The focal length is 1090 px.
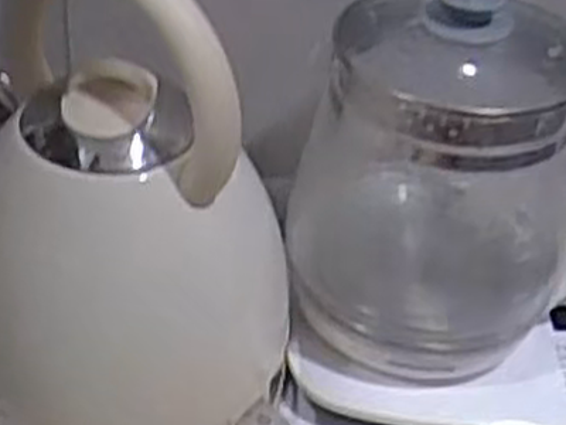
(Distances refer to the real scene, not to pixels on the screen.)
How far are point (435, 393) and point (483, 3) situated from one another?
0.719 feet

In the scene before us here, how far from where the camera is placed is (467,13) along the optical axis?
54.8 cm

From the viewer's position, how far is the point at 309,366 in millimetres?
632

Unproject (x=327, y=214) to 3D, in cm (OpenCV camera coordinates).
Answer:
(2.4, 0.1, 62.3)

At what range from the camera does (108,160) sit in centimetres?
52.4

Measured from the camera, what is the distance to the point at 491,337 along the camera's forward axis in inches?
23.94

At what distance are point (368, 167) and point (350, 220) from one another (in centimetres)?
3.7

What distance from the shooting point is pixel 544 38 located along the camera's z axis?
0.600m

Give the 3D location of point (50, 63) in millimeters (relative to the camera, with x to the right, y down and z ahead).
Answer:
(-123, -79, 565)

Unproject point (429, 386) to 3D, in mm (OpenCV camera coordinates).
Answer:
(79, 95, 632)

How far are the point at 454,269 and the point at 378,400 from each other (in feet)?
0.276

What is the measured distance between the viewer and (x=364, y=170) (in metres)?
0.603

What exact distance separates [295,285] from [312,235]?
0.111ft

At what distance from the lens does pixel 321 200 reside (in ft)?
2.025

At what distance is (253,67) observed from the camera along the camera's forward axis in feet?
2.220

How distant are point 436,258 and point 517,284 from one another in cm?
5.7

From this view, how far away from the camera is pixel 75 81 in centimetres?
51.6
